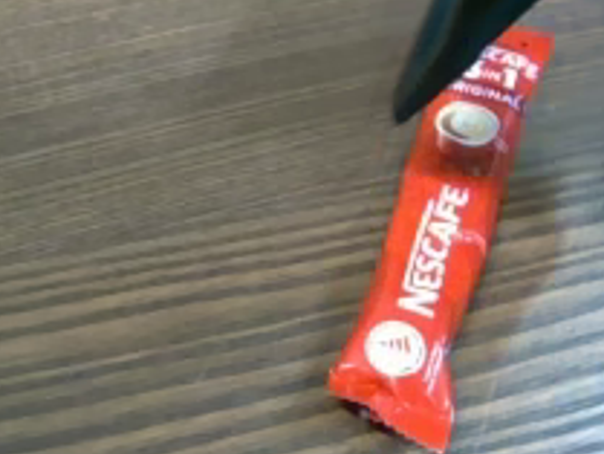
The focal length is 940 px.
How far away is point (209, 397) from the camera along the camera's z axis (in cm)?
25.2

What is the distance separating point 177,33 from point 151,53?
1.3 cm

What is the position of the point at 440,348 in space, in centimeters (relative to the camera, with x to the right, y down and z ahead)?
(3.5, 3.2, 26.2)

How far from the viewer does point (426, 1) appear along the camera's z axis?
34.1 centimetres

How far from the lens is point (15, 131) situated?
0.922ft

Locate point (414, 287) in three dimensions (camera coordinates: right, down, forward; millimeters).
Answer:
(29, 17, 267)

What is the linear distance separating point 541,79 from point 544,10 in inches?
1.24

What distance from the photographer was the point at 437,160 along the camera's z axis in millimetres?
294

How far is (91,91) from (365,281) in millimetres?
104

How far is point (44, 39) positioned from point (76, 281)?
9.0 cm

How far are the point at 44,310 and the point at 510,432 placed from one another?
5.09 inches

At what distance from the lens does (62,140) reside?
0.28m

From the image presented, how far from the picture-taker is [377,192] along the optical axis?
0.30 m

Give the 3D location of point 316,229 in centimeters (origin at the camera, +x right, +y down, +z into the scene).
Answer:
(0.3, 0.1, 28.6)

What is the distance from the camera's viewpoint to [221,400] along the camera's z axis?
253 mm

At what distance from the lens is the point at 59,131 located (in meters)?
0.28

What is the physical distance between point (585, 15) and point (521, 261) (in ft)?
0.35

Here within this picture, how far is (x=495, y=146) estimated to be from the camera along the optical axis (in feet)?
0.98
